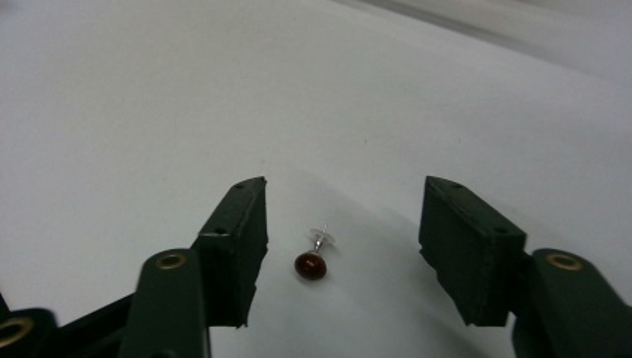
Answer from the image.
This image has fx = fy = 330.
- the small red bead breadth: 0.01 m
